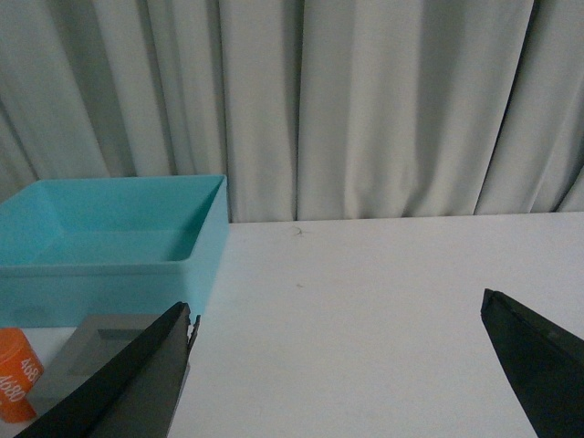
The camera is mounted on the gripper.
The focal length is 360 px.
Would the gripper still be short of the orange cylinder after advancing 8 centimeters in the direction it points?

yes

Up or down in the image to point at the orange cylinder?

Camera frame says down.

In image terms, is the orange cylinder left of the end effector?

yes

